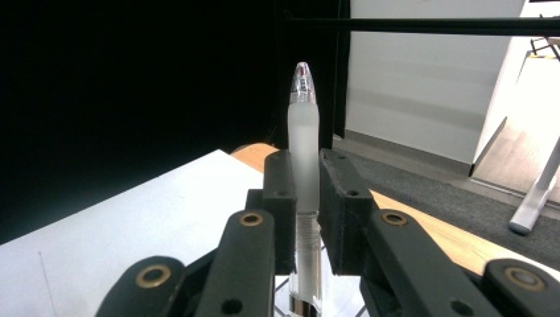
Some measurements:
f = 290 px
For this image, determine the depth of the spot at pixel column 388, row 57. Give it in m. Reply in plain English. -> The distance from the camera to the spot at pixel column 388, row 57 is 1.489 metres.
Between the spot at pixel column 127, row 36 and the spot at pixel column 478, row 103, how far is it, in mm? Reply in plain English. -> In the real scene, the spot at pixel column 478, row 103 and the spot at pixel column 127, row 36 are separated by 1457 millimetres, point to point.
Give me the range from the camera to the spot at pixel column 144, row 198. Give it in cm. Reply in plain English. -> In camera coordinates, the spot at pixel column 144, row 198 has a depth of 42.8 centimetres.
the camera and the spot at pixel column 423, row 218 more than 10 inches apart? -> Yes
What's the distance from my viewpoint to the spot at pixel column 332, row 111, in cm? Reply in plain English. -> The z-distance from the camera to the spot at pixel column 332, row 111 is 130.3 centimetres.
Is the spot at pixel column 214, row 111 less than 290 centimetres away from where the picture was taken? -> Yes
